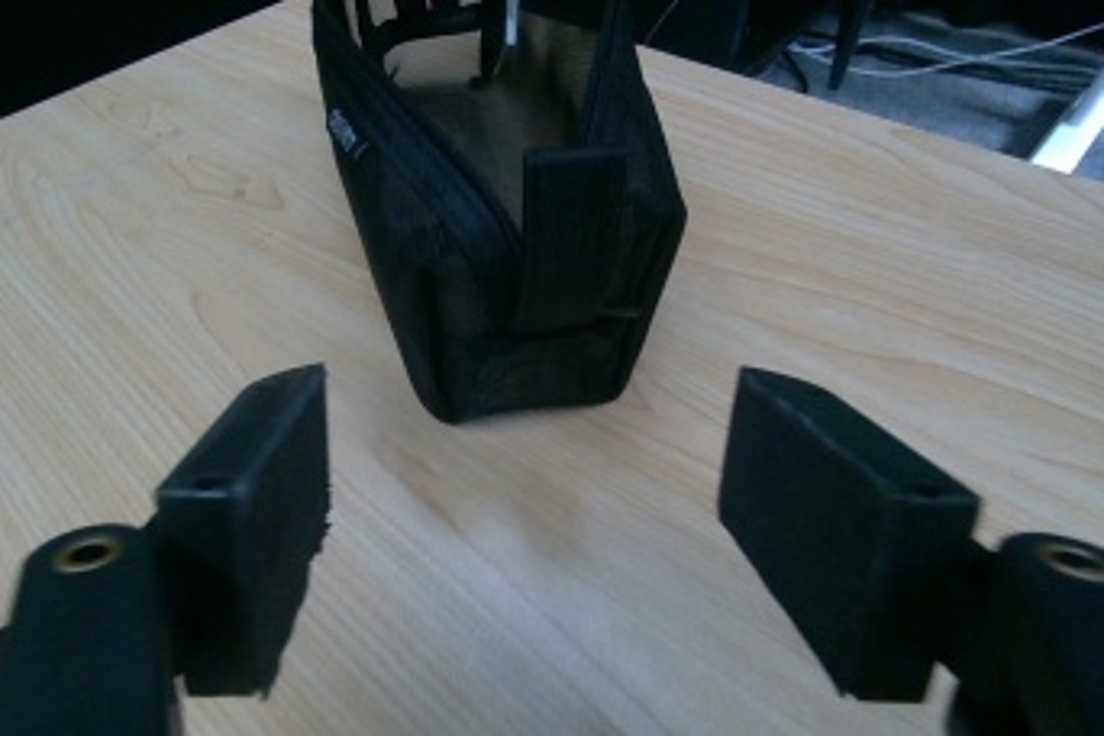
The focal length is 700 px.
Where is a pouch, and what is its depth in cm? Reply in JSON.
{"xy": [501, 211], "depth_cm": 15.1}
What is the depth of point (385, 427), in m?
0.19
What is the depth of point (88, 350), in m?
0.22
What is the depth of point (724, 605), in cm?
15.5
